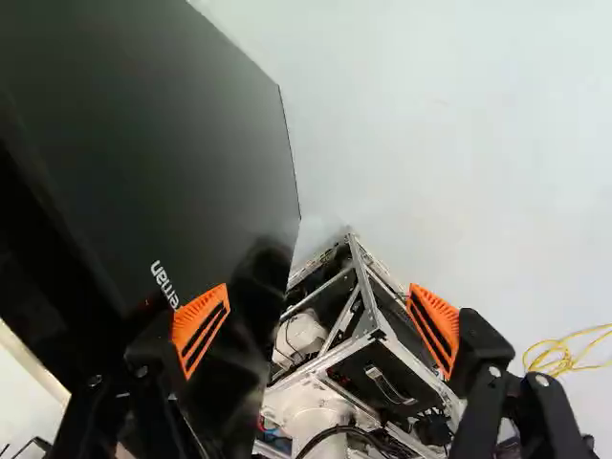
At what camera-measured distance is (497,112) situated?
74.2cm

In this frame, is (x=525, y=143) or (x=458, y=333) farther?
(x=525, y=143)

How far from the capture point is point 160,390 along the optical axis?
9.8 cm

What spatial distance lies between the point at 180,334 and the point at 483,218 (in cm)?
105.9

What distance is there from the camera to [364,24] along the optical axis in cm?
65.4

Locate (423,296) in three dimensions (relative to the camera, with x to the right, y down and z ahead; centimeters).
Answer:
(7.3, 3.8, 15.6)

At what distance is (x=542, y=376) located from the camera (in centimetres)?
9.8

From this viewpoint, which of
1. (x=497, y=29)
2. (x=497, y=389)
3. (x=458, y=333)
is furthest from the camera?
(x=497, y=29)

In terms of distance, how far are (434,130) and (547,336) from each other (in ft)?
3.94

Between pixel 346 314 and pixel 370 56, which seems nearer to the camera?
pixel 346 314

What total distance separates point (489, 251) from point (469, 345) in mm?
1046

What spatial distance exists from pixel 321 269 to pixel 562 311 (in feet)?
3.88

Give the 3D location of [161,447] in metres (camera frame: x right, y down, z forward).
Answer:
(-0.054, 0.071, 0.077)

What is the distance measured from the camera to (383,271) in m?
0.92

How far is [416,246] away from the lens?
3.085 feet

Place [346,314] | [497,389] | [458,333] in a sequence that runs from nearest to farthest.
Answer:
[497,389], [458,333], [346,314]

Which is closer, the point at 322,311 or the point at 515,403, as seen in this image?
the point at 515,403

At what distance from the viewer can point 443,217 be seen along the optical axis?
2.905ft

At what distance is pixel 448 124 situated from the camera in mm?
759

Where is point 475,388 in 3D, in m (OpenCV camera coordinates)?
(0.068, 0.063, 0.096)

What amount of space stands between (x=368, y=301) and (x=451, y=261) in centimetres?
65.4

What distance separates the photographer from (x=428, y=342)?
0.15 metres

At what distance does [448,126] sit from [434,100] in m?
0.10
